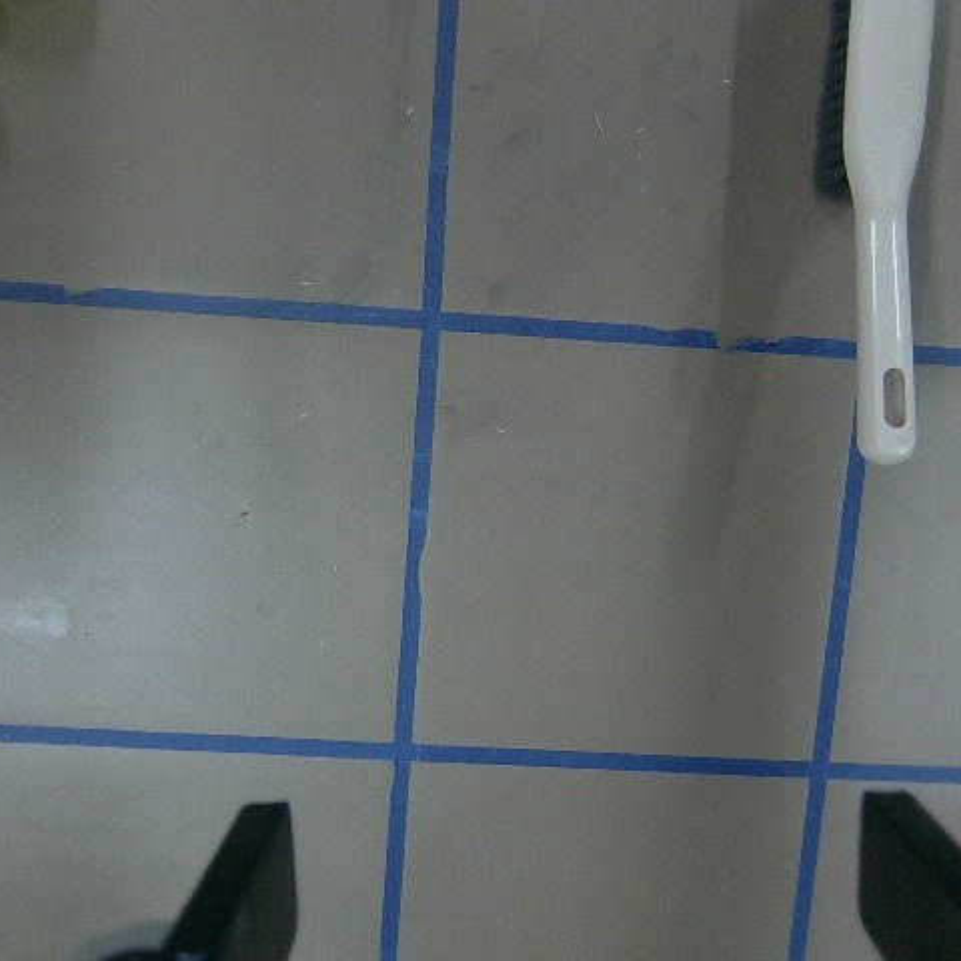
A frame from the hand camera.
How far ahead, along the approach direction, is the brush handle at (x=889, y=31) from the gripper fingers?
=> 0.301 m.
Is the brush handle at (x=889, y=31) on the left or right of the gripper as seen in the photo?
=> Right.
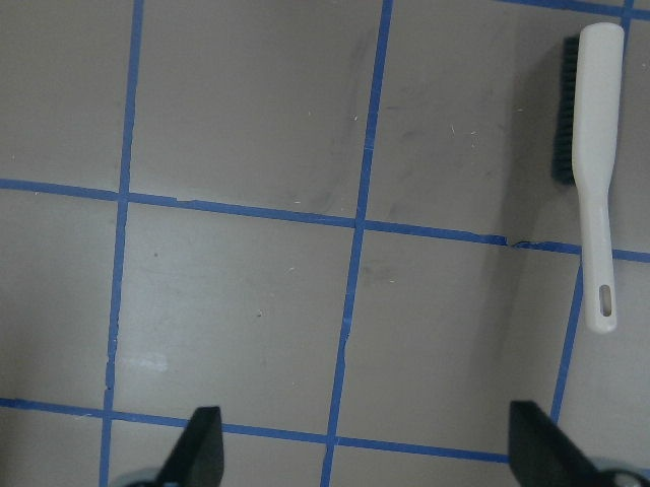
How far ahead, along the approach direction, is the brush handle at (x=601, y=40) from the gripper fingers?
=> 0.279 m.
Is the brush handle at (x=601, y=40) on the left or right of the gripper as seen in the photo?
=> Right.
